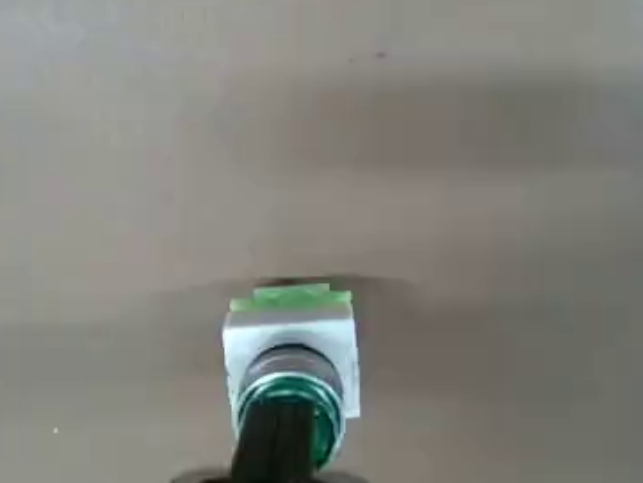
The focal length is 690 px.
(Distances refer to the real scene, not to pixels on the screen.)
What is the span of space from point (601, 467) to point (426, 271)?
9.8 centimetres

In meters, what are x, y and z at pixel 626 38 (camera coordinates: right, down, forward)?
(0.095, -0.064, 0.213)

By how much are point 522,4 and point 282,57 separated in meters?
0.076

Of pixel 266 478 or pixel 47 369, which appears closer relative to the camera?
pixel 266 478

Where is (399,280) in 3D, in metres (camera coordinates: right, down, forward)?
(0.026, 0.013, 0.231)

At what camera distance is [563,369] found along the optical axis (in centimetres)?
24.0

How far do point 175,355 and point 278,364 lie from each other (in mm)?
69

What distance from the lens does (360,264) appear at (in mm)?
230

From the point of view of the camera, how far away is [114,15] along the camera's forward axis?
0.209 metres

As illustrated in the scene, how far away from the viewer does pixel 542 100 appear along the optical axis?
21.8 centimetres

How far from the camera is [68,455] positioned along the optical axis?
0.245 metres

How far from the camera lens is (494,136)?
22.0 cm

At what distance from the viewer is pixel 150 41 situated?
0.211 metres

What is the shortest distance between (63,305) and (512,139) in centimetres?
15.7

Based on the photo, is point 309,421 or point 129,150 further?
point 129,150

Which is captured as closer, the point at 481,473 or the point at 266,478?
the point at 266,478

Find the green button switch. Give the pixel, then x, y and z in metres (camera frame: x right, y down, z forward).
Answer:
(291, 362), at (-0.008, 0.031, 0.181)

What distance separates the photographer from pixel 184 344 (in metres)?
0.235
